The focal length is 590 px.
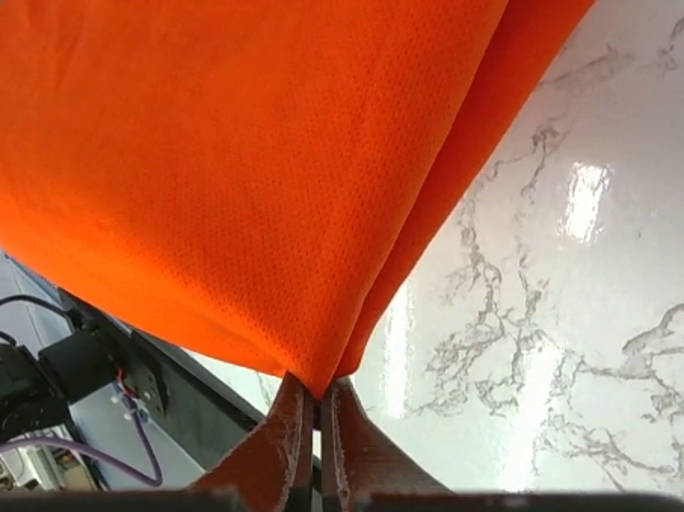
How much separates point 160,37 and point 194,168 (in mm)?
52

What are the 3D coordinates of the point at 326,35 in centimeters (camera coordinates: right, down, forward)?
(-0.4, -5.1, 14.1)

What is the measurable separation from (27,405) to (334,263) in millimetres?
490

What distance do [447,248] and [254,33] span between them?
0.365 feet

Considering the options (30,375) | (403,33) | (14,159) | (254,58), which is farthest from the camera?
(30,375)

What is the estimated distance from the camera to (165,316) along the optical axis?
171 mm

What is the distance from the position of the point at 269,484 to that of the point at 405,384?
0.699ft

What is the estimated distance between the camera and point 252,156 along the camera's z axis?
0.143 m

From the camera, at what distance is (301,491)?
0.245ft

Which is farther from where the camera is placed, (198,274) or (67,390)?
(67,390)

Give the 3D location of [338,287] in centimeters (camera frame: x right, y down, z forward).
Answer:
(-0.1, 0.7, 12.5)

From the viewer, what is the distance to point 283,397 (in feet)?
0.391

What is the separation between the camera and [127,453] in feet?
2.479

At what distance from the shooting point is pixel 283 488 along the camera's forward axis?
0.243 ft

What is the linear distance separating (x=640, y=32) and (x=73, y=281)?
7.33 inches

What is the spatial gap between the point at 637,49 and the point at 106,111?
14.9 centimetres

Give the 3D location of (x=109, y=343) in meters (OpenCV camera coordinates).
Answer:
(-0.229, 0.086, 0.569)

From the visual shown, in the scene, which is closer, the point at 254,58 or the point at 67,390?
the point at 254,58

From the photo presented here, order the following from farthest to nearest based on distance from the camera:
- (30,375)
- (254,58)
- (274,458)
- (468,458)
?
(30,375)
(468,458)
(254,58)
(274,458)

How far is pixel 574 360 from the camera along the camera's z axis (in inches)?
8.21

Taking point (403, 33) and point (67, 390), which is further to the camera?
point (67, 390)

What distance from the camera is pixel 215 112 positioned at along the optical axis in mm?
155

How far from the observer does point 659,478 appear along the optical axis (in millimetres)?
203
